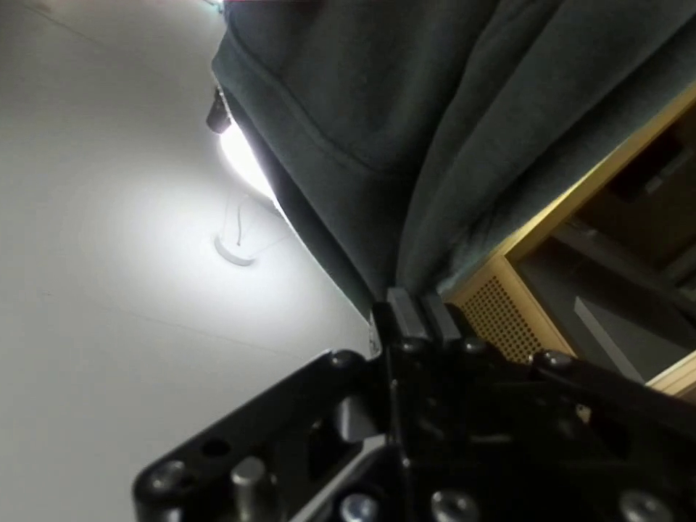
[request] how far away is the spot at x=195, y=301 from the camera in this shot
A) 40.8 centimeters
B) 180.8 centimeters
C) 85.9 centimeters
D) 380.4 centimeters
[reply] B
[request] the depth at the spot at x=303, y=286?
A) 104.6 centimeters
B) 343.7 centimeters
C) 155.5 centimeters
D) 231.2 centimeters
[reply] D
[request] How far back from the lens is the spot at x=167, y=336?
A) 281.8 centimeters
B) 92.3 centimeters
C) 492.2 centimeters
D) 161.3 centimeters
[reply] D
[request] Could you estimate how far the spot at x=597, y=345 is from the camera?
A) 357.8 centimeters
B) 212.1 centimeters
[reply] A
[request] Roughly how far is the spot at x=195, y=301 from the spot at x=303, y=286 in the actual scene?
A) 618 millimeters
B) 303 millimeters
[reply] A
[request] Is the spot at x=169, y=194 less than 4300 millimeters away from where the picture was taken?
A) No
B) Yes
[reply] B
